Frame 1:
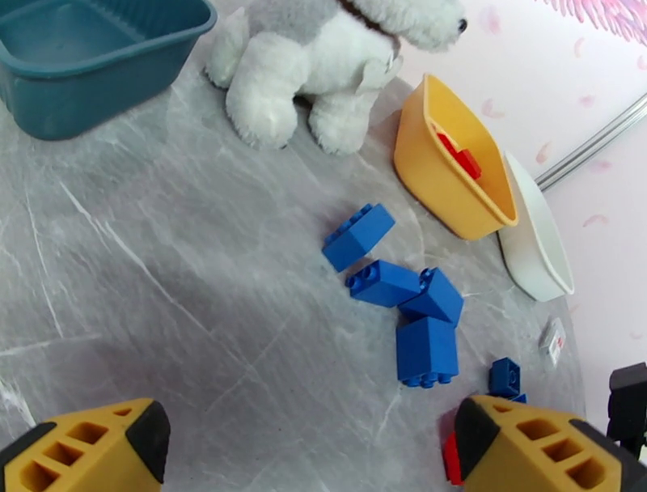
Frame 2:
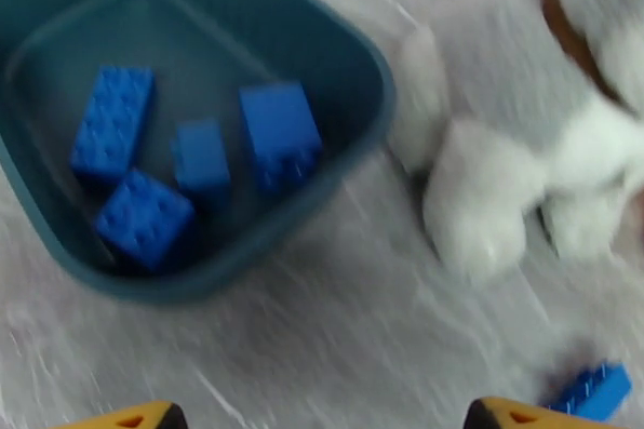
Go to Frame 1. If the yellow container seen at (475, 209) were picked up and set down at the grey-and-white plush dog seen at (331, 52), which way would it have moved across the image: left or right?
left
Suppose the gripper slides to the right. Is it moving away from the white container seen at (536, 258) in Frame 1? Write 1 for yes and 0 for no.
0
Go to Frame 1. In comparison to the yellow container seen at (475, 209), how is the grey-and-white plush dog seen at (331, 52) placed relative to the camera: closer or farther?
closer
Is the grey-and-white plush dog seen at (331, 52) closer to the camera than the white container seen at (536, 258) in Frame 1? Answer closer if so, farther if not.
closer
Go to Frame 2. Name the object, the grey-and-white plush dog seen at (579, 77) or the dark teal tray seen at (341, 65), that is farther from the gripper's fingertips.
the dark teal tray
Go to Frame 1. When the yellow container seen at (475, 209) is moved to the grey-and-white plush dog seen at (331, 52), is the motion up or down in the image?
up
